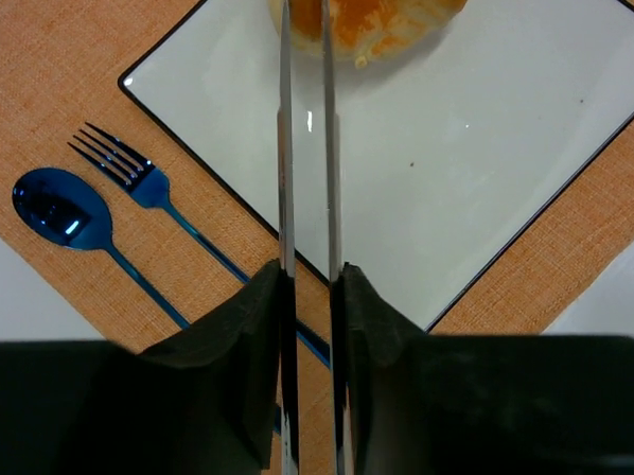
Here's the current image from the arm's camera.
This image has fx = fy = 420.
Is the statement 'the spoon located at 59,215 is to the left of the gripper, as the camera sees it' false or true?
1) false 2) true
2)
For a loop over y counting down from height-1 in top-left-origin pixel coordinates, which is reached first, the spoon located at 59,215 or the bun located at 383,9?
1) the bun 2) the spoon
2)
